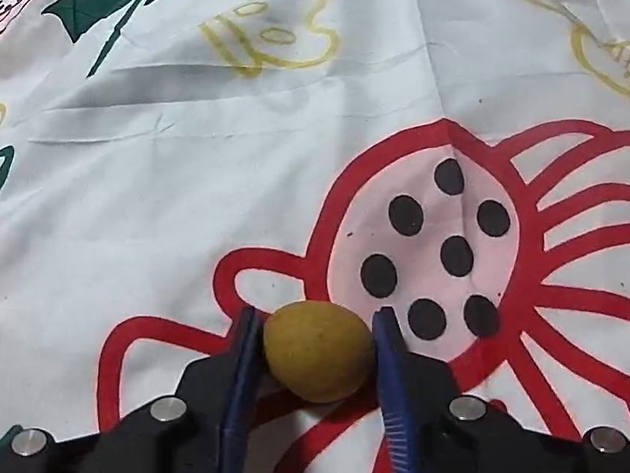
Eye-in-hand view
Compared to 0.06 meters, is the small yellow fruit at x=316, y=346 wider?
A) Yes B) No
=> B
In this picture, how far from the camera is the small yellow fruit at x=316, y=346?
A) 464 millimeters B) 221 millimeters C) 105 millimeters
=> C
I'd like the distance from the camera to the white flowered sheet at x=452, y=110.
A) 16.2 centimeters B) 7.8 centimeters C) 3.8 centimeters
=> A
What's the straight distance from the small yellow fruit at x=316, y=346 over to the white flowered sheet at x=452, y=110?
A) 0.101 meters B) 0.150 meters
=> A
